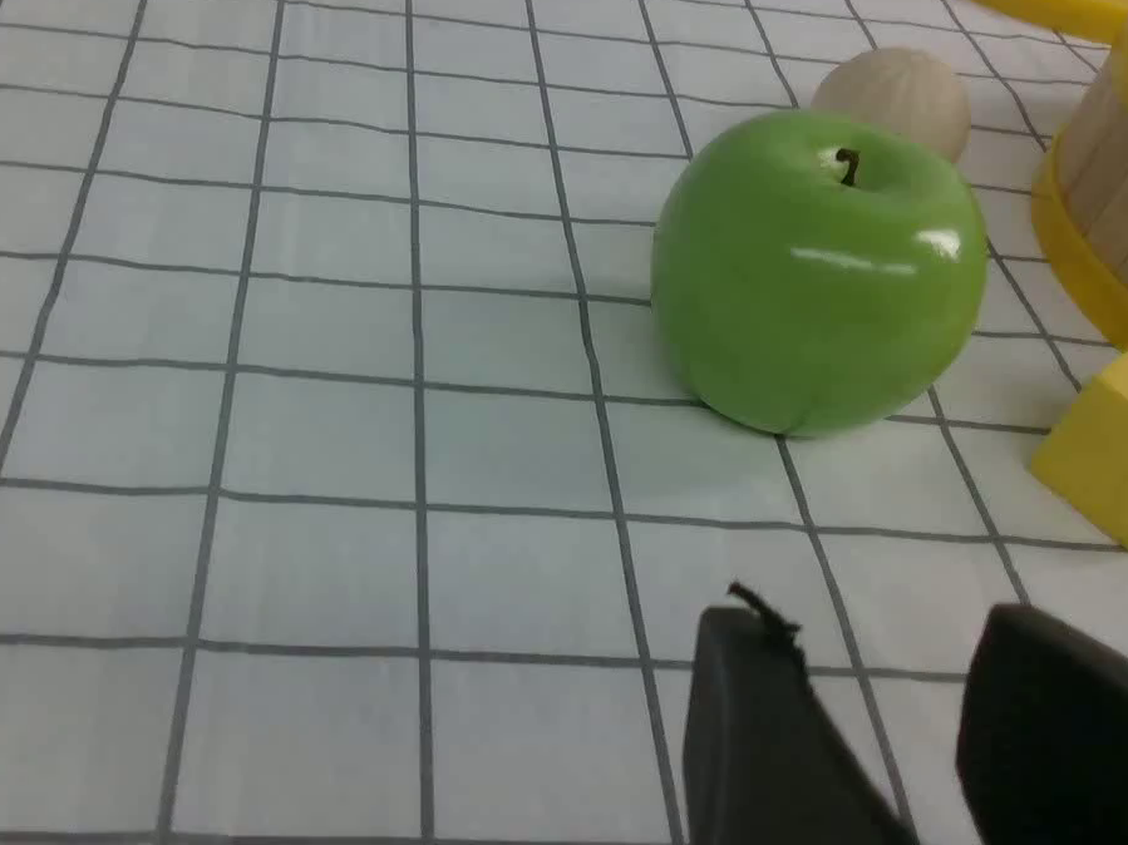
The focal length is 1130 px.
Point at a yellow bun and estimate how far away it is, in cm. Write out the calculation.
Location: (888, 88)
Edges: (836, 67), (969, 118)
Apparent size = √((969 - 836)² + (118 - 67)²) = 142 px
Actual size ≈ 4.6 cm
Distance = focal length · actual size / apparent size = 1130 · 4.6 / 142 = 36.6 cm
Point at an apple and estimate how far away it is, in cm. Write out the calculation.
Location: (822, 232)
Edges: (656, 226), (971, 328)
Apparent size = √((971 - 656)² + (328 - 226)²) = 331 px
Actual size ≈ 7.7 cm
Distance = focal length · actual size / apparent size = 1130 · 7.7 / 331 = 26.3 cm
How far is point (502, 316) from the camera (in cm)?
31.5
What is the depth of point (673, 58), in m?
0.438
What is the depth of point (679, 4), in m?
0.473
